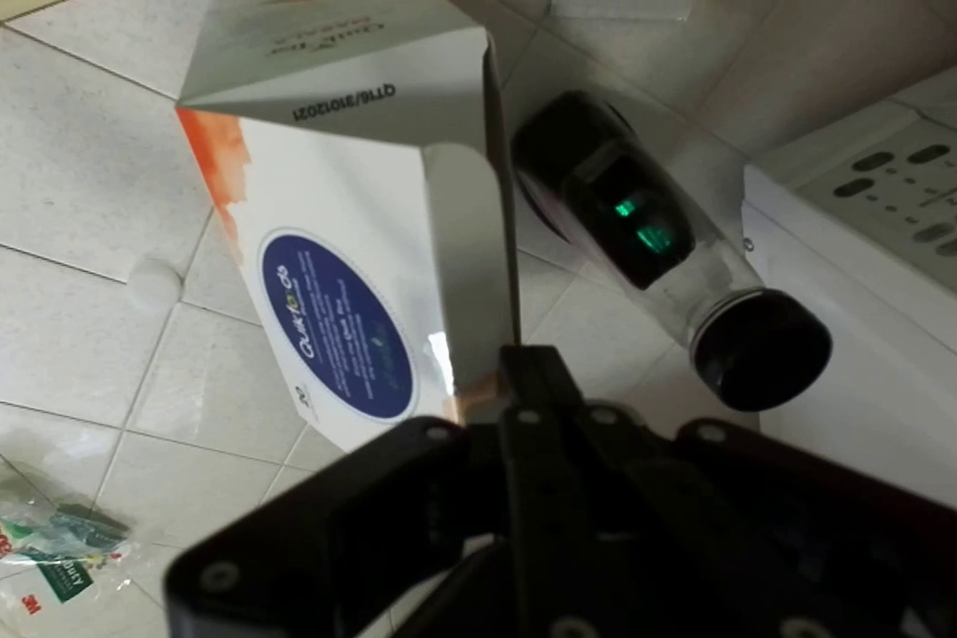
> Turned a quarter turn clockwise, would the white disc sit above the black-capped bottle located at 645,234 in the picture?
Options: yes | no
yes
> Counting sideways only, which of the white disc or the black-capped bottle located at 645,234 sits farther from the left side of the frame?
Options: the black-capped bottle | the white disc
the black-capped bottle
> Suppose someone pokes the microwave located at 879,283 so it slides left in the picture; does it go away from the centre or toward the centre of the frame?
Options: toward the centre | away from the centre
toward the centre
